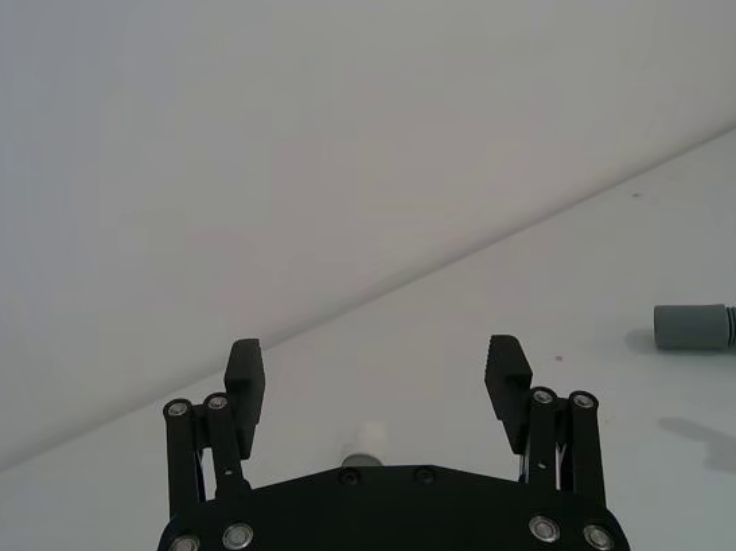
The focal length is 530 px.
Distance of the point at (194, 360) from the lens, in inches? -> 16.6 in
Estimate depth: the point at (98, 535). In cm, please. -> 28.9 cm
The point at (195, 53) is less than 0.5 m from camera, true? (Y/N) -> Y
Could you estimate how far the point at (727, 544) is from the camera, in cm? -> 25.4 cm
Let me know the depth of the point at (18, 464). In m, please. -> 0.358 m
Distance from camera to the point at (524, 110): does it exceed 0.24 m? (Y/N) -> Y
